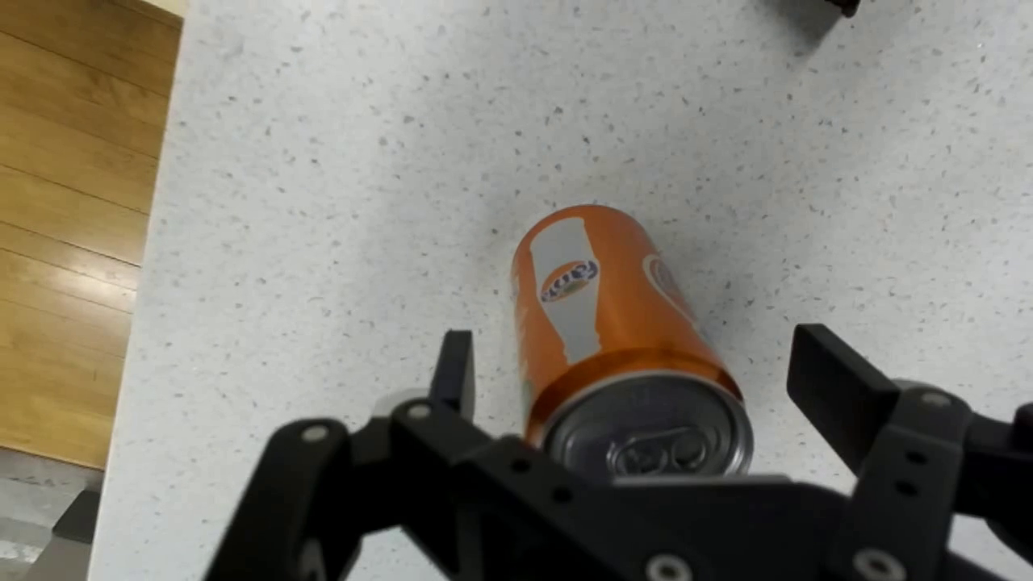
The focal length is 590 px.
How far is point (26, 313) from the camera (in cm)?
121.2
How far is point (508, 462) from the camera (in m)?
0.09
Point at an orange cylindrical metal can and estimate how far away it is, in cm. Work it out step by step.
Pixel: (608, 333)
Edges: (519, 351), (699, 334)
Span in the image = √((699 − 519)² + (351 − 334)²) = 181 px
True span ≈ 4.8 cm
Depth = focal length × true span / span in the image = 590 × 4.8 / 181 = 15.6 cm
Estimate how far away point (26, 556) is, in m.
1.46
